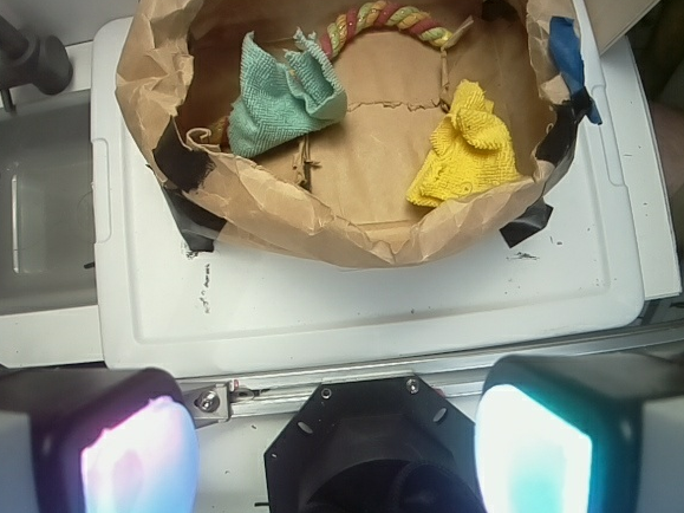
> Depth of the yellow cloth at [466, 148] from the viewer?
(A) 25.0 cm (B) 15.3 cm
A
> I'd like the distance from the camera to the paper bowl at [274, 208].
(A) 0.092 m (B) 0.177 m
B
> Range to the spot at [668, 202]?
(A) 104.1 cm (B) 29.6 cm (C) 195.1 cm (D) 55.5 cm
B
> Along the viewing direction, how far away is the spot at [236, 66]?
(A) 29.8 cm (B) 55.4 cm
A
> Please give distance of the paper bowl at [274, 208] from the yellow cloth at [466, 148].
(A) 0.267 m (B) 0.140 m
B
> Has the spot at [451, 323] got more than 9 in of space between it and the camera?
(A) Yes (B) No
A
